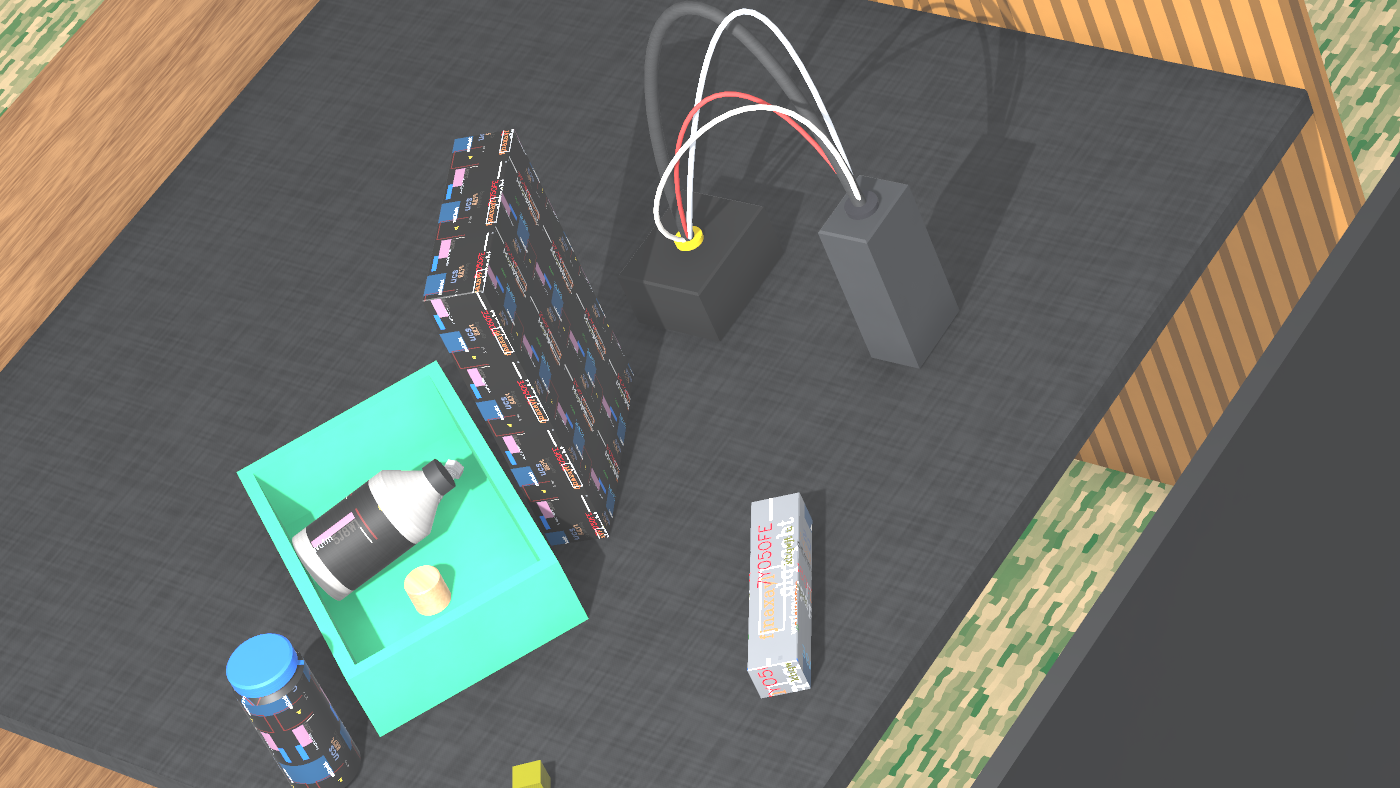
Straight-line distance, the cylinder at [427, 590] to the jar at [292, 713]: 0.2m.
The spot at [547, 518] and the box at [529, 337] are 0.2m apart.
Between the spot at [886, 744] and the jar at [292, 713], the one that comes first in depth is the jar at [292, 713].
